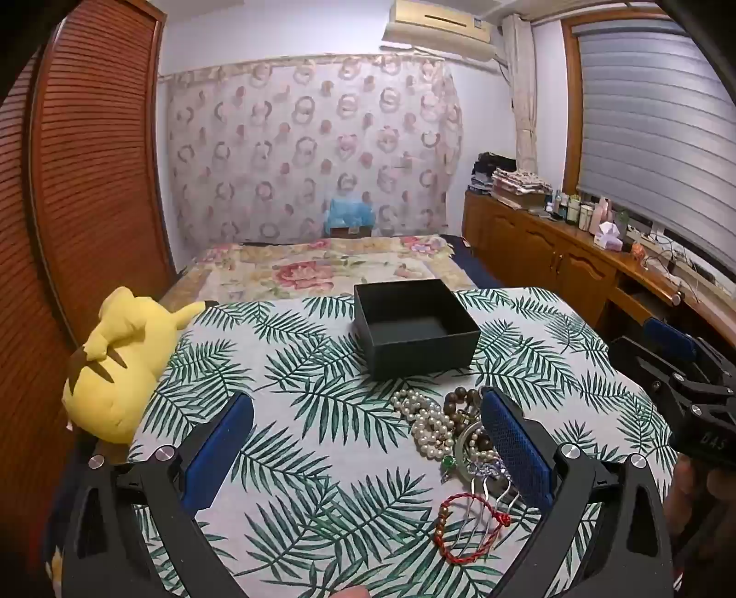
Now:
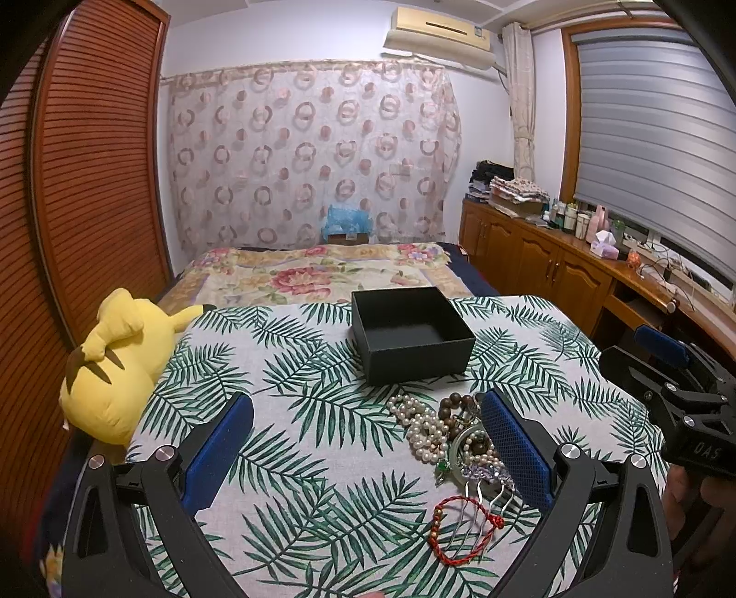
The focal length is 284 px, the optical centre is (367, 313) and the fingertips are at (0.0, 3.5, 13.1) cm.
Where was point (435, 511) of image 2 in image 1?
[440, 509]
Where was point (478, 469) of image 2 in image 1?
[484, 465]
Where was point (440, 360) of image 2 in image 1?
[445, 353]
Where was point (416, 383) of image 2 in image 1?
[421, 378]
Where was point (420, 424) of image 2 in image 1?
[425, 419]
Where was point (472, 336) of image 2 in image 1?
[477, 329]
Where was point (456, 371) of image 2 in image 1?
[461, 365]
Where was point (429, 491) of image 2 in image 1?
[434, 488]
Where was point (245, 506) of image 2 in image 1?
[248, 505]
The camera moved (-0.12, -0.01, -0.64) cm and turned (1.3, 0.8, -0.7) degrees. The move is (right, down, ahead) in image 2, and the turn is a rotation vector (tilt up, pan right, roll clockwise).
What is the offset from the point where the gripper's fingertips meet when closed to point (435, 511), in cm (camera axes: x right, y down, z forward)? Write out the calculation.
In image 1: (440, 509)
Lens distortion: too large to triangulate
Depth by eye ≈ 19.3 cm
Right of the camera ≈ 5.7 cm
Down from the camera ≈ 16.9 cm
Offset = (right, down, depth) − fingertips = (5.7, 16.9, 19.3) − (0.0, 3.5, 13.1) = (5.7, 13.4, 6.2) cm
Between the fingers? no
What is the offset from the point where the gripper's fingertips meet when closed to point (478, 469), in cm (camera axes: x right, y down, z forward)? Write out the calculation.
In image 1: (484, 465)
Lens distortion: too large to triangulate
Depth by eye ≈ 21.5 cm
Right of the camera ≈ 10.0 cm
Down from the camera ≈ 14.2 cm
Offset = (right, down, depth) − fingertips = (10.0, 14.2, 21.5) − (0.0, 3.5, 13.1) = (10.0, 10.7, 8.4) cm
Between the fingers? no
